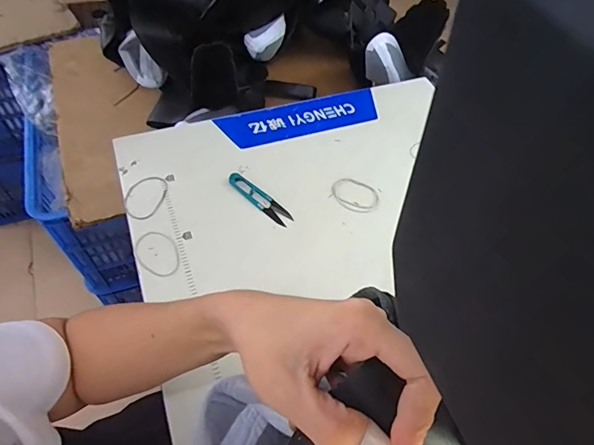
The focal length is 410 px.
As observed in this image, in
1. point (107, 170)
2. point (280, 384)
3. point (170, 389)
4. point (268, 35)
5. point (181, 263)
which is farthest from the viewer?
point (268, 35)

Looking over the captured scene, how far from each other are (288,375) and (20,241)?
1.435m

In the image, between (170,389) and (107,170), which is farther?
(107,170)

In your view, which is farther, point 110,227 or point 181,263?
point 110,227

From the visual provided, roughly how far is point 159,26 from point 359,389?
69.8 cm

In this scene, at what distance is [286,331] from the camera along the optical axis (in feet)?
0.733

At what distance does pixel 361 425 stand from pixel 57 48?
3.343ft

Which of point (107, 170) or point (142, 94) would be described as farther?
point (142, 94)

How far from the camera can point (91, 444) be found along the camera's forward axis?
49.8cm

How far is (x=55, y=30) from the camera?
1006 mm

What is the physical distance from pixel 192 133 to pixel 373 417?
500mm

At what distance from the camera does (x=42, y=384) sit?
30.2 cm

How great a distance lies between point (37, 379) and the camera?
0.298 metres

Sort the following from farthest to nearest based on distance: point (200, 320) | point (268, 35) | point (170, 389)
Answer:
point (268, 35) → point (170, 389) → point (200, 320)

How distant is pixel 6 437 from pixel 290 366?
0.228 metres

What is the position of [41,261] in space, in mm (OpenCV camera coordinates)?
(-891, 136, 1430)

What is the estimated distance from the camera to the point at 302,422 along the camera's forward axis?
20.2 centimetres

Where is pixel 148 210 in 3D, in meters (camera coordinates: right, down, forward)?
(-0.189, -0.015, 0.523)

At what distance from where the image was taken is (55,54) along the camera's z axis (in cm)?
90.2

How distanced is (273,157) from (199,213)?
15.0 centimetres

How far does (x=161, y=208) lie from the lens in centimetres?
52.7

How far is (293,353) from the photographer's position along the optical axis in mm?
217

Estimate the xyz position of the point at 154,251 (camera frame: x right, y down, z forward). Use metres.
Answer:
(-0.171, 0.035, 0.492)
